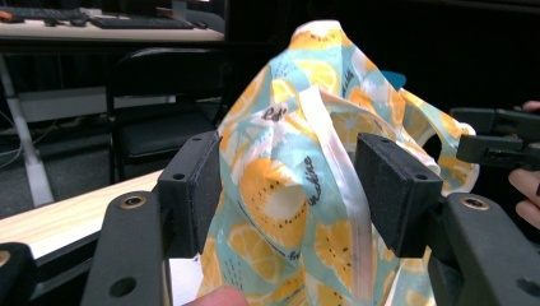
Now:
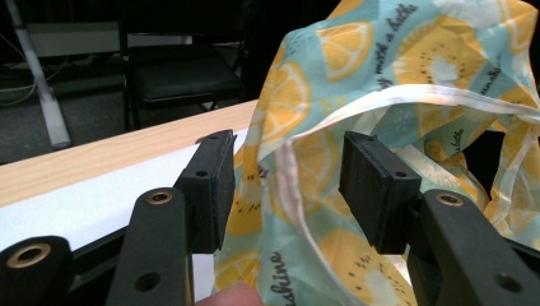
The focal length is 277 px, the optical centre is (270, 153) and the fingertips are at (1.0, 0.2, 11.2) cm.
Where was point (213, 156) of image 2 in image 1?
[165, 188]
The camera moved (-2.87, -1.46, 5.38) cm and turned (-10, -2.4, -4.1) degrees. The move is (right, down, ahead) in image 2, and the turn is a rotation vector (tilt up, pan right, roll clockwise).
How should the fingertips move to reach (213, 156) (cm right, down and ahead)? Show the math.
Match in image 1: (165, 188)
Lens distortion: small
With the camera's turn undone = (165, 188) rotated by (10, 2.4, 4.1) degrees = (178, 132)
Parallax in x = 178 - 213 = -35 px
Pixels from centre = 178 - 270 = -92 px
Depth = (focal length · move right - pixels from centre · move ahead) / parallax = (277 · (-2.87) - (-92) · 5.38) / (-35) = (-794.99 - (-494.96)) / (-35) = -300.03 / (-35) = 8.6 cm
Right of the camera = (x - centre x) · depth / focal length = (213 - 270) · 8.6 / 277 = -1.8 cm
Down from the camera = (y - centre y) · depth / focal length = (156 - 153) · 8.6 / 277 = 0.1 cm
Offset = (right, down, depth) - fingertips = (-1.8, 0.1, 8.6) - (1.0, 0.2, 11.2) = (-2.8, -0.1, -2.6) cm
Between the fingers? maybe
